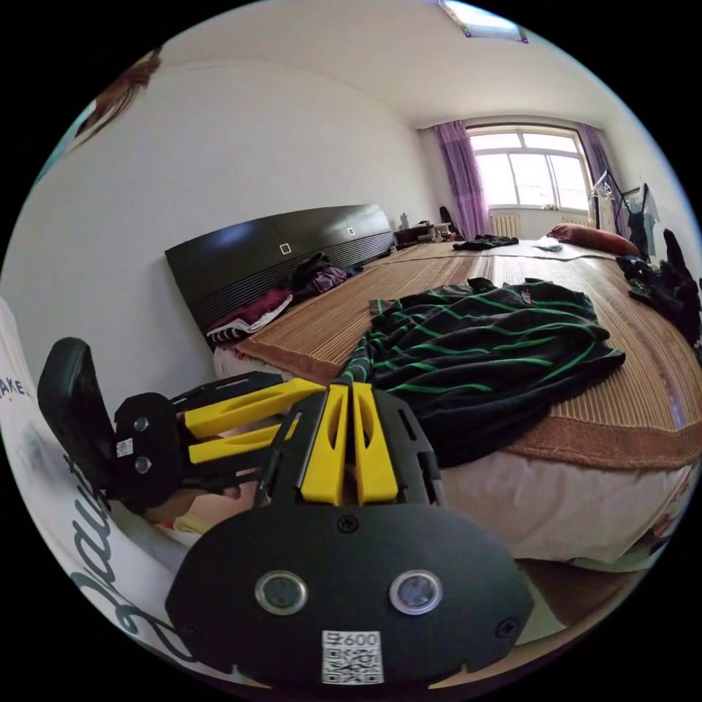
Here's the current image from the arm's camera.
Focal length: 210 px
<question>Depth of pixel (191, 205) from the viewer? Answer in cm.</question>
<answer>88.6 cm</answer>
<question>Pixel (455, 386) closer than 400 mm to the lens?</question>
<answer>yes</answer>
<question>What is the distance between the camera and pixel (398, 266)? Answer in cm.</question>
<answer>114.9 cm</answer>
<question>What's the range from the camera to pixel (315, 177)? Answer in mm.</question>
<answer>1496 mm</answer>
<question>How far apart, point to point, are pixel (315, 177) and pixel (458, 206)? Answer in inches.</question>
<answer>135.4 in</answer>
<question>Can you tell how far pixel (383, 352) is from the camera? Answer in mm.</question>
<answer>380 mm</answer>
